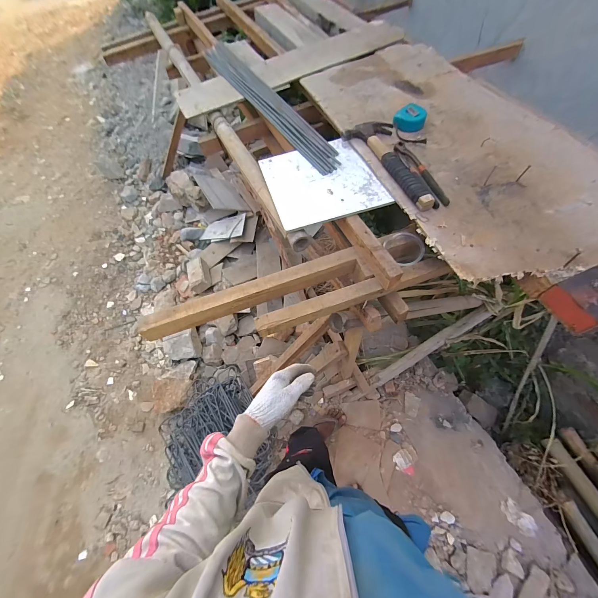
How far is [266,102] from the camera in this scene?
2.913 feet

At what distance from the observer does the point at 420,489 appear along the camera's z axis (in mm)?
1187

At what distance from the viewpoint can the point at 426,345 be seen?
1.227 m

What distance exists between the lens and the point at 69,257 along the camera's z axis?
1997 mm

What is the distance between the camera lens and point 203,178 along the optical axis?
1960 millimetres

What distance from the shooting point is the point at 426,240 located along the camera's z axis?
596mm

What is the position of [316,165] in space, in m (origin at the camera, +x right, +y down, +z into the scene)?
(0.047, -0.361, 0.732)

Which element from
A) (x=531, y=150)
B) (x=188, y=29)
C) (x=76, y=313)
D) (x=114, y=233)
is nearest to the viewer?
(x=531, y=150)

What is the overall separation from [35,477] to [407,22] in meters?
2.983

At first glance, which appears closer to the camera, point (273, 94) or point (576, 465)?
point (273, 94)

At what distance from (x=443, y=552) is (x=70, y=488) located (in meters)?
1.635

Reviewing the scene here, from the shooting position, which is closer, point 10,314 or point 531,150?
point 531,150

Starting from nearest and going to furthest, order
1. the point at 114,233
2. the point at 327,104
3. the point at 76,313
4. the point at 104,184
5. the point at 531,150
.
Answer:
1. the point at 531,150
2. the point at 327,104
3. the point at 76,313
4. the point at 114,233
5. the point at 104,184

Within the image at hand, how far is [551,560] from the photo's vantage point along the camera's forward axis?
1.036m

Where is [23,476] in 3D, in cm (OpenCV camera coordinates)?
(-135.4, 87.2, 133.5)

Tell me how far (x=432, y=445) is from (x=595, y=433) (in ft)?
3.002

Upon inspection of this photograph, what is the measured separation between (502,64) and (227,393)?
1.833 m

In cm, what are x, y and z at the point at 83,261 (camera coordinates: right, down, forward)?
(-155.1, -26.7, 195.5)

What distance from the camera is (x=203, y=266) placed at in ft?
5.405

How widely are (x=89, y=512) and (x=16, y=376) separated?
3.048 feet

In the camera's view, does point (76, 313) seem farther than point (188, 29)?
Yes

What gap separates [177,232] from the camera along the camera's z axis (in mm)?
1988

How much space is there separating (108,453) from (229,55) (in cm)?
187.0
